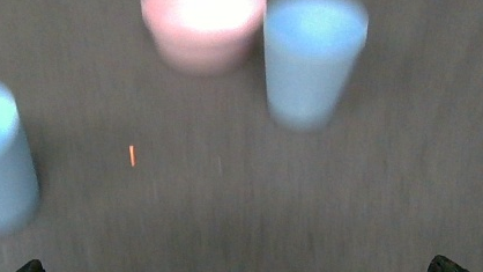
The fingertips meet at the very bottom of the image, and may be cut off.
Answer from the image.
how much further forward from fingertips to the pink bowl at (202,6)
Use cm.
~42.9 centimetres
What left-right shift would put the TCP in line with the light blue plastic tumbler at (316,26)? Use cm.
right 8.9 centimetres
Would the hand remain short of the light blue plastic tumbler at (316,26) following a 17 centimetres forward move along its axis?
yes
